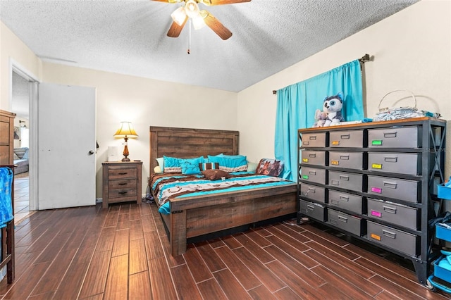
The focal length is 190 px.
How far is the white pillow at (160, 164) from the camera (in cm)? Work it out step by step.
Edges: (159, 157), (162, 172)
Physical size ≈ 29.8 cm
Size in the image = √((162 - 159)² + (172 - 157)²) = 15 px
Distance = focal length · physical size / size in the image = 190 · 29.8 / 15 = 377.5 cm
